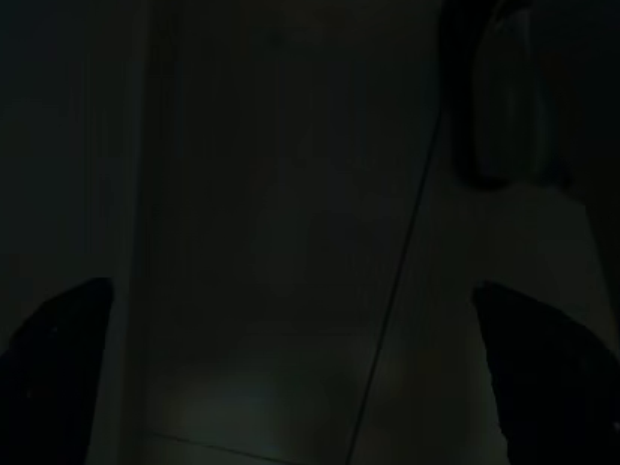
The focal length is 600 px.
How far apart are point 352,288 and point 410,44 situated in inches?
9.92

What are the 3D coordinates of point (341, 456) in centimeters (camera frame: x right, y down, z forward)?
(3.7, 26.7, 72.1)

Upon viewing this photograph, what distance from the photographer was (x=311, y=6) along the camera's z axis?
559mm

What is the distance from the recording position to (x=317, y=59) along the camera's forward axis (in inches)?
22.61

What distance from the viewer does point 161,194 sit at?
0.619 metres

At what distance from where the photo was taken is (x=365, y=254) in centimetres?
63.3

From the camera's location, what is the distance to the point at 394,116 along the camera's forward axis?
588mm

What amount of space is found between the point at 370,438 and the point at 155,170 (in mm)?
394

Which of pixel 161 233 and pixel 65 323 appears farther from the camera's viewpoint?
pixel 161 233

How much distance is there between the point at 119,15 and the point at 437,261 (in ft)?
1.262

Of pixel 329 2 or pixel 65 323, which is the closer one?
pixel 65 323

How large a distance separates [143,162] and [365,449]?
0.424 m

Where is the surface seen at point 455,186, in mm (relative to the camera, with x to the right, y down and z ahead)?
(142, -45, 607)

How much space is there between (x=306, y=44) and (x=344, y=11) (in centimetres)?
4.5

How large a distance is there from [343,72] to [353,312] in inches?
9.89

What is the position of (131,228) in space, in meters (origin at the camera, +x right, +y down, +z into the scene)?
(-0.166, -0.003, 0.544)

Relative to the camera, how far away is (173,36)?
555mm

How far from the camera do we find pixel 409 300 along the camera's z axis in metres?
0.646

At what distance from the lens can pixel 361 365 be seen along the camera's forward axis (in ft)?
2.215

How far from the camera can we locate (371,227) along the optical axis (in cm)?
62.4
